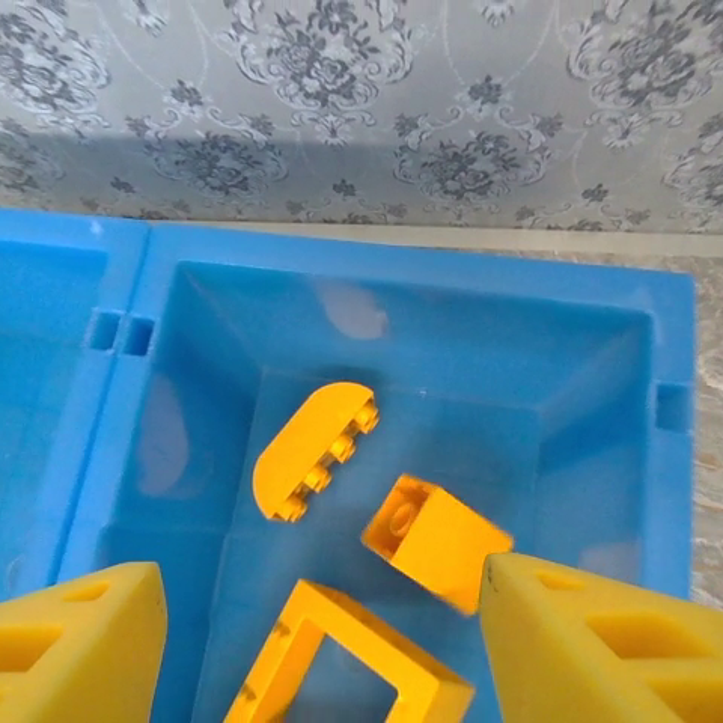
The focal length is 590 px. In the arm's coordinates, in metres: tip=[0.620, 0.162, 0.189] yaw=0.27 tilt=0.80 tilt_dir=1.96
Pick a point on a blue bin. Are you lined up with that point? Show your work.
Blue bin: pixel (148, 399)
Where the gripper would land if lowered vertically: (370, 580)
Gap right in the image: about -0.055 m
Gap up in the image: about 0.049 m
Image right, in the arm's axes = (cos(yaw), sin(yaw)) = (cos(0.27), sin(0.27)) = (0.964, 0.267)
Image up, in the arm's axes = (-sin(yaw), cos(yaw)) = (-0.267, 0.964)
Move = gap right * image right + gap up * image up = -0.055 * (0.964, 0.267) + 0.049 * (-0.267, 0.964) = (-0.066, 0.033) m
Goal = tip + move = (0.620, 0.162) + (-0.066, 0.033) = (0.554, 0.195) m
Length of the move = sqrt((-0.066)^2 + 0.033^2) = 0.074 m
Lined up (within 0.02 m)? 0.074 >= 0.02, so no
